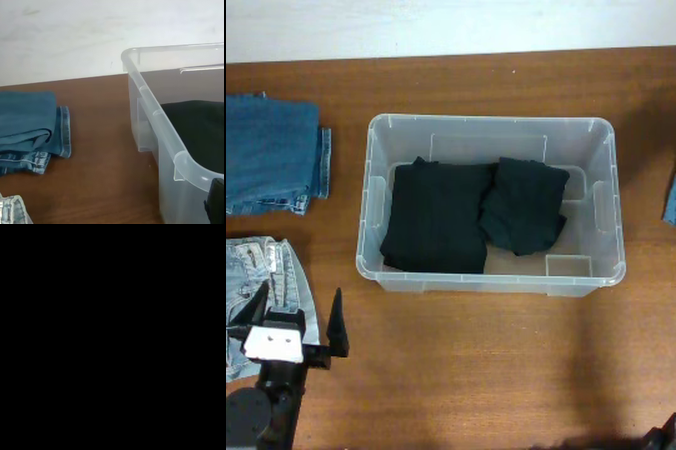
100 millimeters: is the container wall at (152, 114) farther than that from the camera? yes
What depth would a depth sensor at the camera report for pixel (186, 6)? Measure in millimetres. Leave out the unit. 593
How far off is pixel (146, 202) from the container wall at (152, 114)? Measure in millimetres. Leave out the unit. 138
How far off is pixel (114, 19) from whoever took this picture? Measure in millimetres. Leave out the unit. 570
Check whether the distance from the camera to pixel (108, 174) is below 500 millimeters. yes
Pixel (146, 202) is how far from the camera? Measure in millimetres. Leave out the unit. 297
